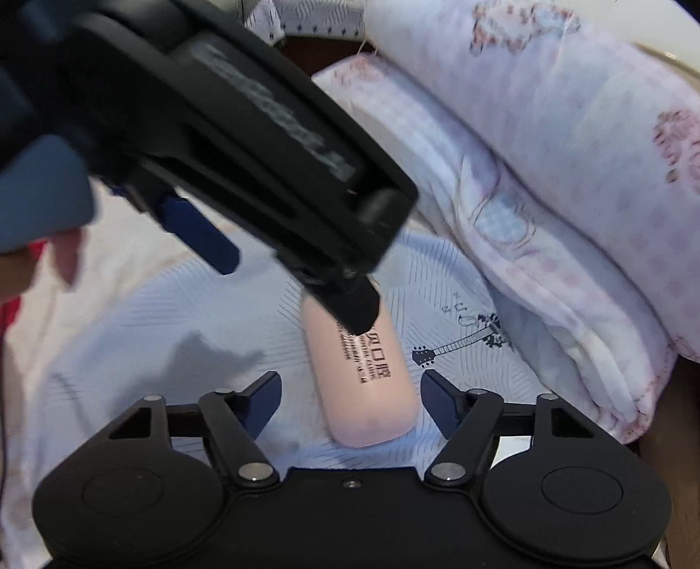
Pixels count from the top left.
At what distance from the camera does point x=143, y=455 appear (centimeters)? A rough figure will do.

Maybe 5 centimeters.

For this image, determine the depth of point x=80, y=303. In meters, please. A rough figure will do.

0.22 meters or so.

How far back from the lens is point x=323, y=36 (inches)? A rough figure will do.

Around 30 inches.

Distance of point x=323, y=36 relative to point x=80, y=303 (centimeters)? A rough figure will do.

The distance is about 103 centimeters.

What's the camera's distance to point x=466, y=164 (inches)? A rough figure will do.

About 12 inches.

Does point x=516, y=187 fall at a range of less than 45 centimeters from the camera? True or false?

true

